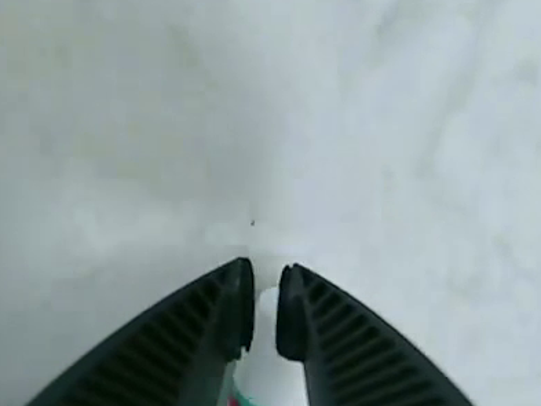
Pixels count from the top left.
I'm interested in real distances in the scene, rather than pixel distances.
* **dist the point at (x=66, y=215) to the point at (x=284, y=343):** 2.6 in
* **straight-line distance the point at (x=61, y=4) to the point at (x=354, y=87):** 2.6 in
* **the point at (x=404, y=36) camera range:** 5.2 in
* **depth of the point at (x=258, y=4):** 5.2 in
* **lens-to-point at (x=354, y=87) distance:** 5.4 in
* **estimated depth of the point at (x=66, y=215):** 6.1 in
